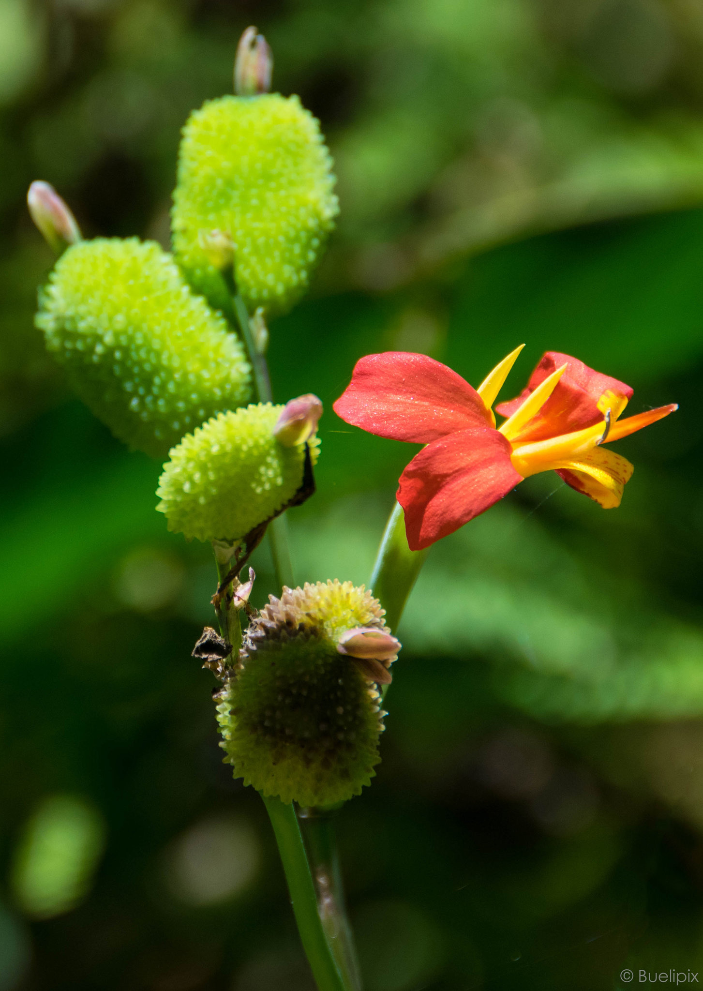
**Question:** Find the depth of the yellow stamen at x=531, y=405. Use cm.
**Answer:** Roughly 16.7 cm

**Question:** depth from camera for the green spiky seed pod at x=305, y=698
Use cm.
**Answer:** Roughly 14.9 cm

**Question:** What distance separates the red flower from the camera? Use cm.
**Answer:** Roughly 15.6 cm

